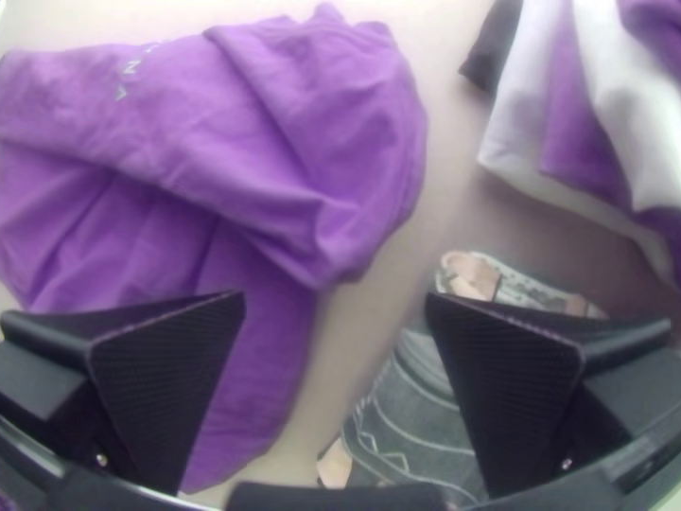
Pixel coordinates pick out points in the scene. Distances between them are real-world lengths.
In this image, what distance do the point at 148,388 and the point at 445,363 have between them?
86 mm

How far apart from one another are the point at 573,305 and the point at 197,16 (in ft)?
0.992

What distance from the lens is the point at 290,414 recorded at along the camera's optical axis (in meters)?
0.206

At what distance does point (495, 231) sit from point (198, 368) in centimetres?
15.3

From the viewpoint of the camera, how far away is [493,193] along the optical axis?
0.158m

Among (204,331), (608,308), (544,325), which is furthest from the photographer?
(608,308)

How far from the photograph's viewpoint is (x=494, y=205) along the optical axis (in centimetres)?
15.9

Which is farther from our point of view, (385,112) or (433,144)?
(433,144)

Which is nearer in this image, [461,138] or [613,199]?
[613,199]

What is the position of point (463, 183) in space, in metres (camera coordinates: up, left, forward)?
(0.037, -0.065, 0.160)

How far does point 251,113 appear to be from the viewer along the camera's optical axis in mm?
110

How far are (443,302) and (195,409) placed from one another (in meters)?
0.079

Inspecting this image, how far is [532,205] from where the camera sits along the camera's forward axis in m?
0.155

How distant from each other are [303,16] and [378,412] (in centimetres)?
22.4

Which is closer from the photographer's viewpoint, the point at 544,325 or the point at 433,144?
the point at 544,325

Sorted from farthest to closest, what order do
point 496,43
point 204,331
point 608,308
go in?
point 608,308 > point 496,43 > point 204,331

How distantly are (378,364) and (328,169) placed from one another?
0.414 feet

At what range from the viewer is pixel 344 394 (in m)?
0.196

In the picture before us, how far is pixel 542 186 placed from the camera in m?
0.132

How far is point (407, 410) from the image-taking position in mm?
135

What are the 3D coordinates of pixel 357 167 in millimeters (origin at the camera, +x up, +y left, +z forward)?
(30, -6, 109)

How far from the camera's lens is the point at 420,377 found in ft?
0.442

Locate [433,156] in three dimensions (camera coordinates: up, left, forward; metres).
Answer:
(0.051, -0.049, 0.160)
